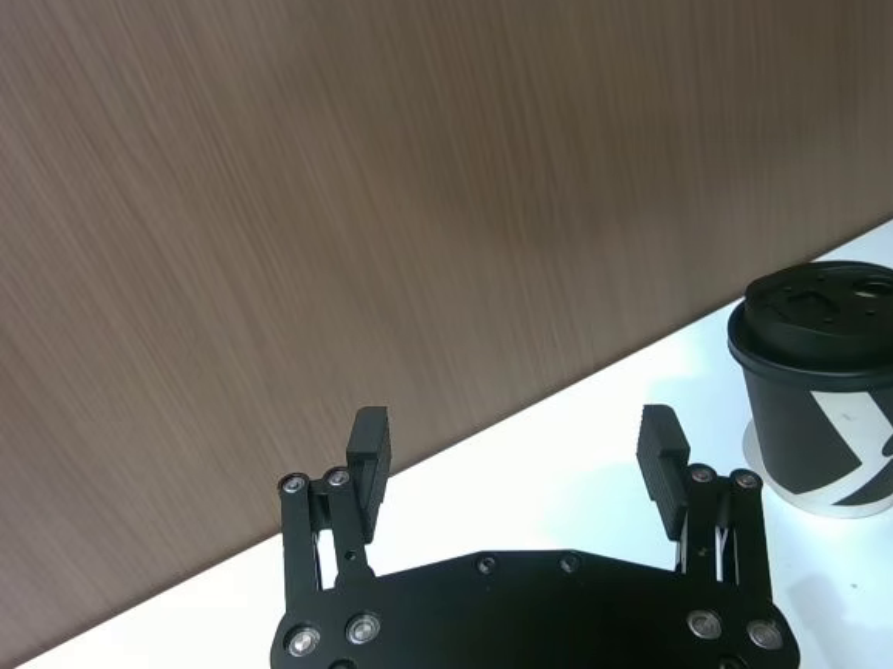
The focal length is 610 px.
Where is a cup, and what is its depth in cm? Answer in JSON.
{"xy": [842, 393], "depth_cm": 24.9}
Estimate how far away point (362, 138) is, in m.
0.35
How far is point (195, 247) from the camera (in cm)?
32.8
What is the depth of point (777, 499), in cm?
31.5
